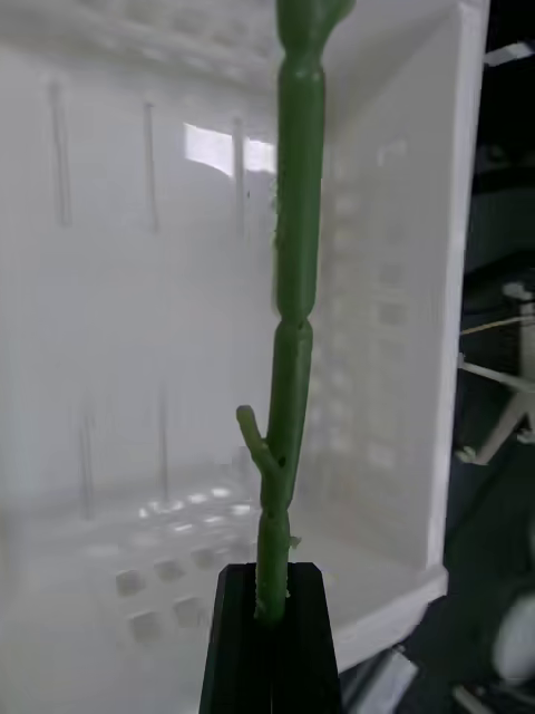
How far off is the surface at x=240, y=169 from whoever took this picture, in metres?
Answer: 0.287 m
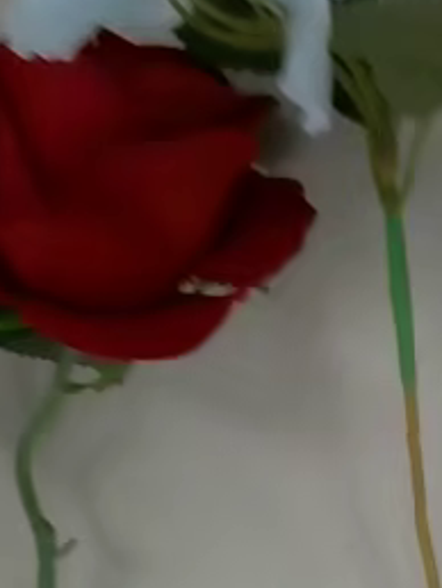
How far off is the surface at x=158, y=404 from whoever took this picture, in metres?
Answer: 0.272 m
